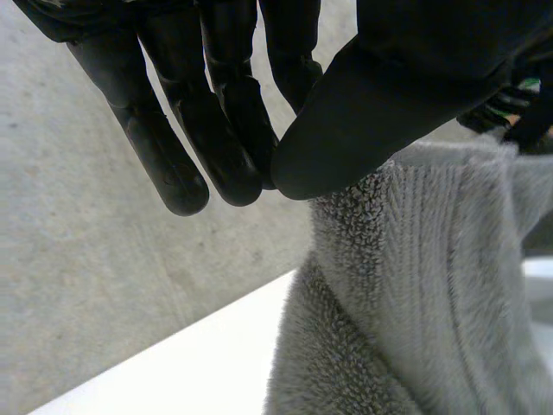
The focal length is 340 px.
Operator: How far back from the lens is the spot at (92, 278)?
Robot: Roughly 650 mm.
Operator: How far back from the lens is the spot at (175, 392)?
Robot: Roughly 508 mm.
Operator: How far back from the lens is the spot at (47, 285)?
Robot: Roughly 617 mm.
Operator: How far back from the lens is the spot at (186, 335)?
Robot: Roughly 683 mm.
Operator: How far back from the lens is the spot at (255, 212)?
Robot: Roughly 810 mm.
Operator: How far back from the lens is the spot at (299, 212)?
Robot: Roughly 865 mm.
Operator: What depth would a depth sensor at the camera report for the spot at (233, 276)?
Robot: Approximately 781 mm.
